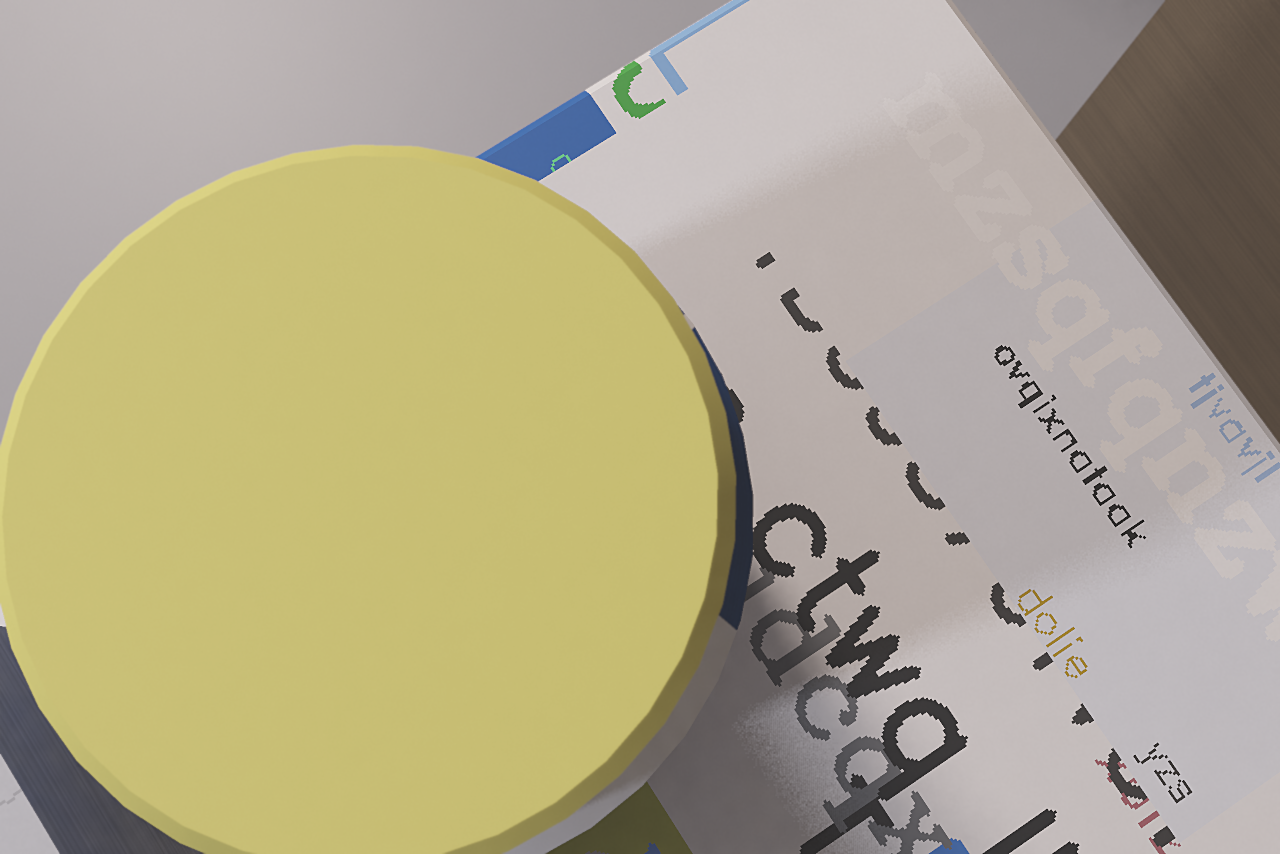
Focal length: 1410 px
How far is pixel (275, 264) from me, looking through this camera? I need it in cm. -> 14.6
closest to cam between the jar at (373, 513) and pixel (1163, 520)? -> jar at (373, 513)
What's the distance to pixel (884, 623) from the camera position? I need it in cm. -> 25.2
